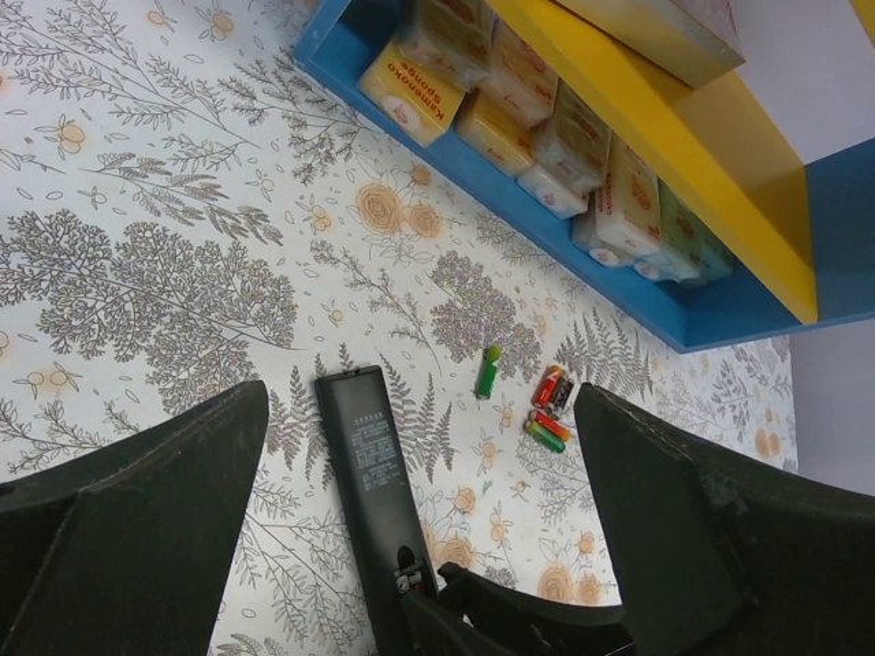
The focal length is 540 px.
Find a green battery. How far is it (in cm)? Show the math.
Pixel: (484, 386)
Edges: (481, 398), (494, 346)
Size in the image = sqrt((494 - 481)^2 + (398 - 346)^2) = 54 px
Actual size ≈ 4.3 cm
Depth = focal length * actual size / size in the image = 540 * 4.3 / 54 = 43.0 cm
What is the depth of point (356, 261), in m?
0.371
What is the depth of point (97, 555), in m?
0.075
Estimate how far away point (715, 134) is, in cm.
44.2
